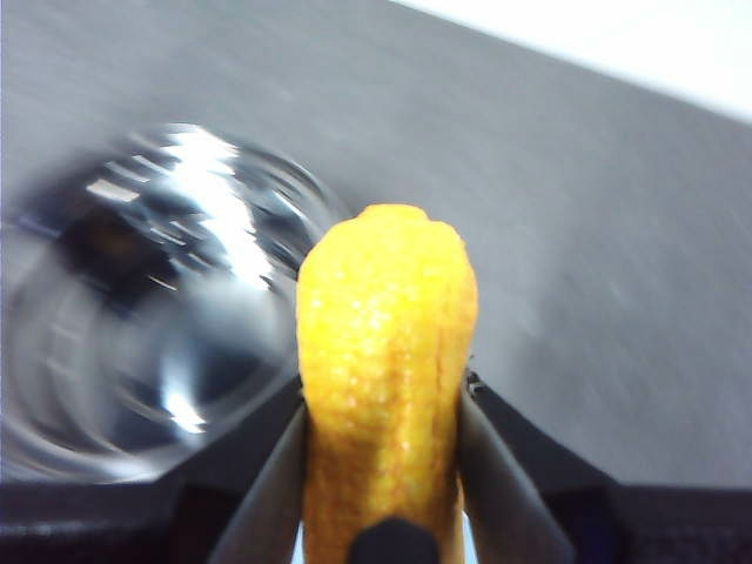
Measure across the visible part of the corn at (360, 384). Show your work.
True span ≈ 3.1 cm
Opposite edges: (303, 384), (460, 384)
Apparent span = 460 - 303 = 157 px
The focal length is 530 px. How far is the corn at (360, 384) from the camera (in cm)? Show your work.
Depth = focal length * true span / apparent span = 530 * 3.1 / 157 = 10.5 cm
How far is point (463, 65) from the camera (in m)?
0.600
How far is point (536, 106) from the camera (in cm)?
57.2
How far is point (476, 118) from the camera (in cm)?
56.3
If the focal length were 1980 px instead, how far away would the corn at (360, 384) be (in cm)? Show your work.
Depth = focal length * true span / apparent span = 1980 * 3.1 / 157 = 39.1 cm
